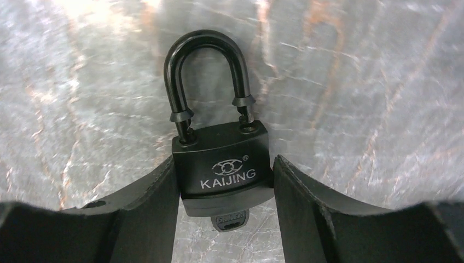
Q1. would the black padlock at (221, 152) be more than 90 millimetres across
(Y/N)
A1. N

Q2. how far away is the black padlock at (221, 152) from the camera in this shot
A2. approx. 12.5 centimetres

